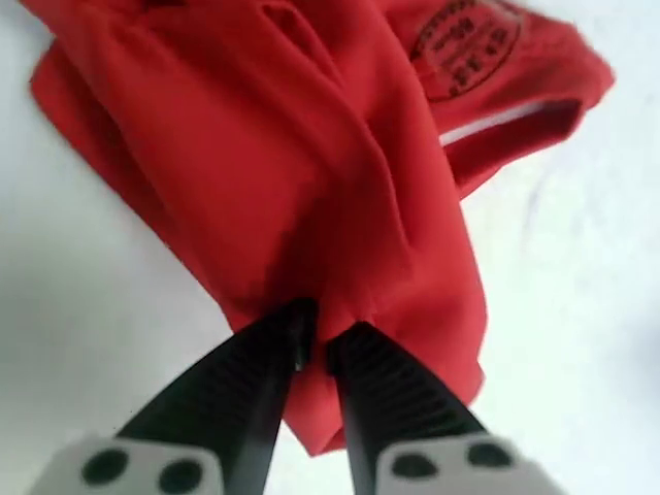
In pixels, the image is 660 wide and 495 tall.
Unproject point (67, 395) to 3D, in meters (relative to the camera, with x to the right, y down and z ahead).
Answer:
(-0.091, 0.049, 0.156)

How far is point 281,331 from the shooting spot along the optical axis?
0.389ft

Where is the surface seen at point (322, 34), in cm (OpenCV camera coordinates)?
(-0.5, -6.1, 13.3)

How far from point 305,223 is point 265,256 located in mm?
16

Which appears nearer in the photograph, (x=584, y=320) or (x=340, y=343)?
(x=340, y=343)

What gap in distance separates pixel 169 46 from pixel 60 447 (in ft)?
0.44

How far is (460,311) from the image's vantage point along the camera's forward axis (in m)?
0.14

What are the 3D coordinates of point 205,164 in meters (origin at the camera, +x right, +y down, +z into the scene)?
(-0.039, -0.024, 0.136)

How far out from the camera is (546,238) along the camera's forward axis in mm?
162

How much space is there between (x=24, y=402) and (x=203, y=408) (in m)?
0.10

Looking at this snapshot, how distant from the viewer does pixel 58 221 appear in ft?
0.48

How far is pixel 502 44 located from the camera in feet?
0.45

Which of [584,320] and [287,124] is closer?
[287,124]

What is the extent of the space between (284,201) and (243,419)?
7.1 centimetres

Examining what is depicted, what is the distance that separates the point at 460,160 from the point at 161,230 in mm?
98

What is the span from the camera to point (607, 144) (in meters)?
0.16

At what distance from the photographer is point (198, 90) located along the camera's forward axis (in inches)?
5.27

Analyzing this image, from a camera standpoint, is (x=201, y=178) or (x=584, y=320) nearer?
(x=201, y=178)

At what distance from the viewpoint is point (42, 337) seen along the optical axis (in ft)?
0.50

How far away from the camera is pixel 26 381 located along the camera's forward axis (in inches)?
6.04

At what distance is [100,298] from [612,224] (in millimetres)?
175
